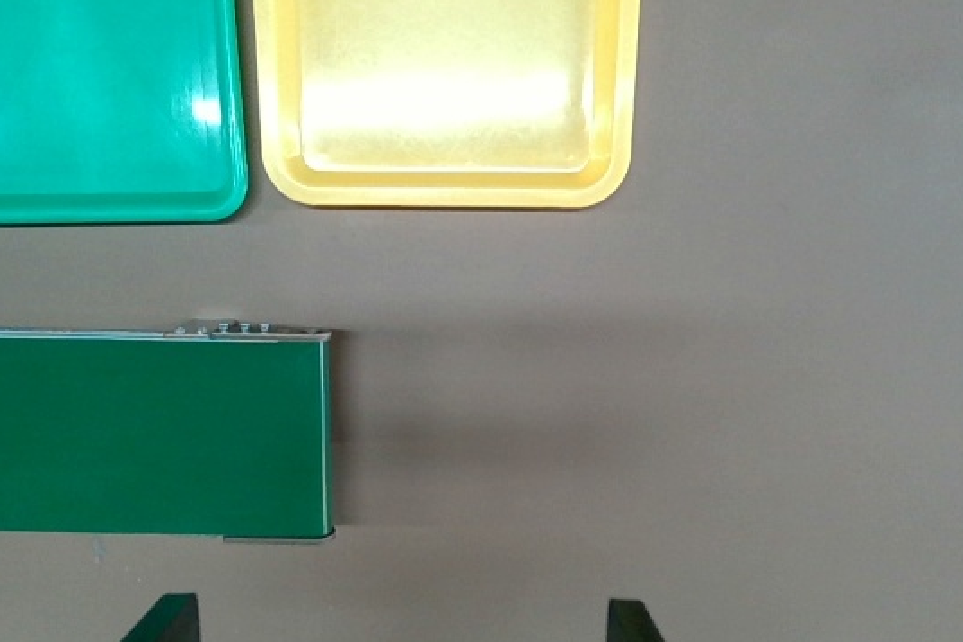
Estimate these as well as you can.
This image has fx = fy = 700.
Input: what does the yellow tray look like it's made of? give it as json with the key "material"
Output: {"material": "plastic"}
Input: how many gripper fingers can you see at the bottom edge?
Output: there are two gripper fingers in view.
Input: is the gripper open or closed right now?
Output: the gripper is open.
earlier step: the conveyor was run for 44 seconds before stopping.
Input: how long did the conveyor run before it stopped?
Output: it ran for 44 seconds.
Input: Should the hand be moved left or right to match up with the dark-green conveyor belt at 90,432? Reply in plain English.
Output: Left, as far as I can tell.
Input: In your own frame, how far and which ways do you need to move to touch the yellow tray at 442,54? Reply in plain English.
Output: Move 0.5 cm to the right, 24.3 cm up and 37.4 cm forward.
